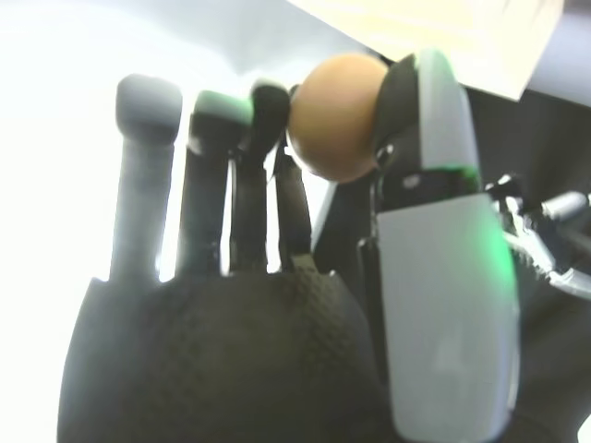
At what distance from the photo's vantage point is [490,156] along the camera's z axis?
2.094ft

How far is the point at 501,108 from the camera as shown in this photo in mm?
604

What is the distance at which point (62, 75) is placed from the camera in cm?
23.4

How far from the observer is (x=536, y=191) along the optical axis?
626 mm

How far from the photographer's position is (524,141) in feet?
1.995

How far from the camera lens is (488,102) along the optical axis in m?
0.613
